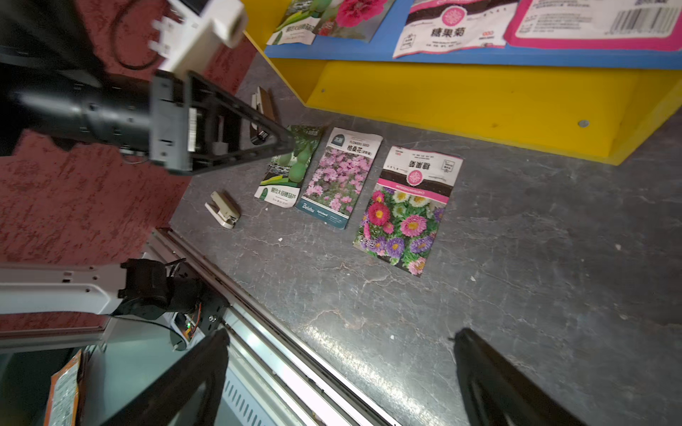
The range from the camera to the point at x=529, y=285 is 27.1 cm.
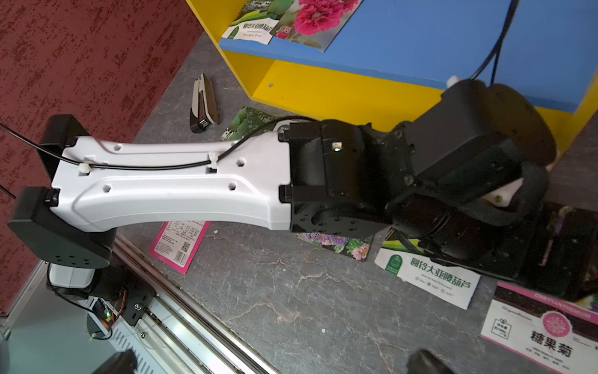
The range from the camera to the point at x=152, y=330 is 47.8 cm.
